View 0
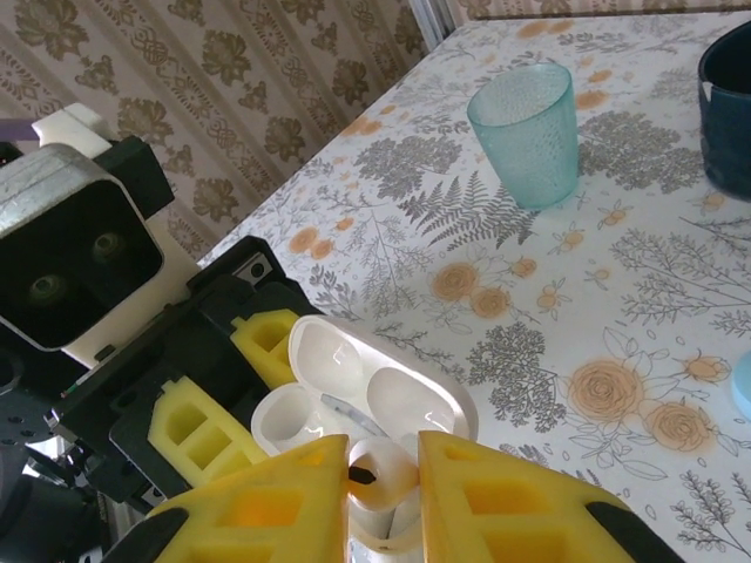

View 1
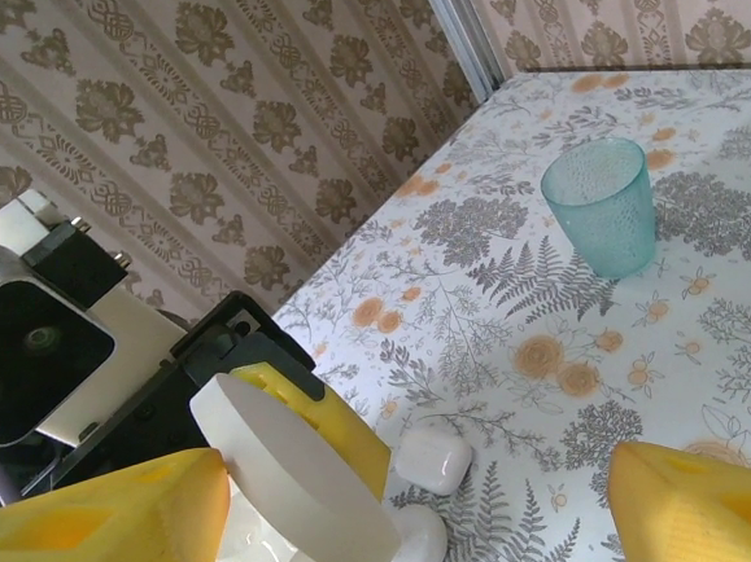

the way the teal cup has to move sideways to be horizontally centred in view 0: left.
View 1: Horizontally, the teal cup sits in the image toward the right.
